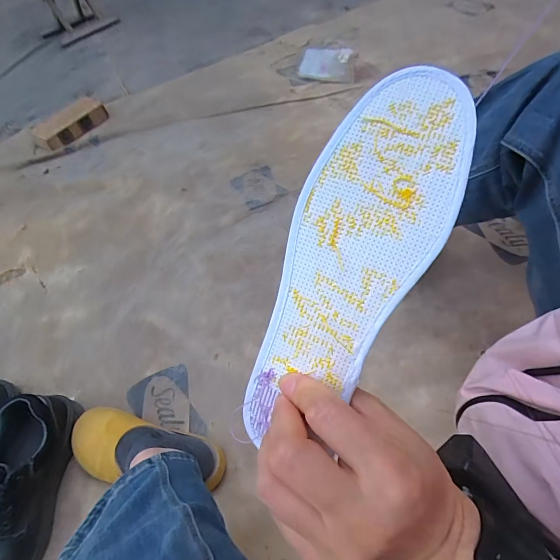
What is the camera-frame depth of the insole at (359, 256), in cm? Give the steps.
Opposite edges: (443, 68), (255, 446)
Actual size across the line of sight ≈ 23.7 cm
Size in pixels = √((443 − 255)² + (446 − 68)²) = 422 px
Focal length ≈ 360 px
Depth = focal length × actual size / size in pixels = 360 × 23.7 / 422 = 20.2 cm
